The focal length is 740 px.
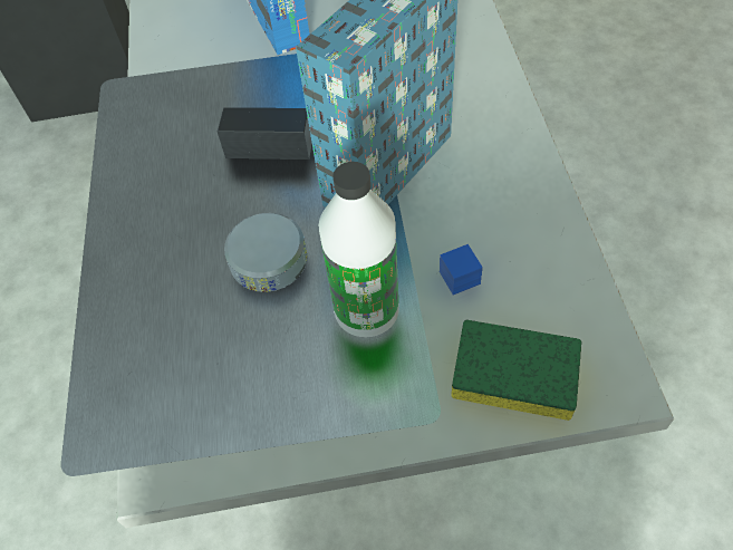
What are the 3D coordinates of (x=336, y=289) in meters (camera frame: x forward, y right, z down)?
(0.691, -0.028, 0.013)

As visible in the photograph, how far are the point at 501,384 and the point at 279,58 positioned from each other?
552 mm

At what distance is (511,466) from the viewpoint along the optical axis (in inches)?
63.42

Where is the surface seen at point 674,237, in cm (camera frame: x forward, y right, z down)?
(191.3, 79.2, -9.8)

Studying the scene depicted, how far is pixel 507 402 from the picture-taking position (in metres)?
0.685

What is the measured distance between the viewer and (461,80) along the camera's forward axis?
944 mm

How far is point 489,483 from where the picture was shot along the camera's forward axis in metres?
1.594

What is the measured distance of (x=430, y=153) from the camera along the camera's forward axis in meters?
0.865

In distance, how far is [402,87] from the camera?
725 mm

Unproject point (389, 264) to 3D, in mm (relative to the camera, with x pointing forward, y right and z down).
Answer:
(664, 21, -9)

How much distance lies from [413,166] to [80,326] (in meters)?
0.402

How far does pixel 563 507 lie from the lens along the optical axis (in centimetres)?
155.9

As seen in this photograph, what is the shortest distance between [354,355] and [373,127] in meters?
0.225

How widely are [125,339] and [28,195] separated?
1.569 m

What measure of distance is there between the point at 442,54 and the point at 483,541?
3.618 feet

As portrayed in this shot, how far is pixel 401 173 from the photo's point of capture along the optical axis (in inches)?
32.49

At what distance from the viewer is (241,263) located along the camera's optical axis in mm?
764

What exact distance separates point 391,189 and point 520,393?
0.275 metres
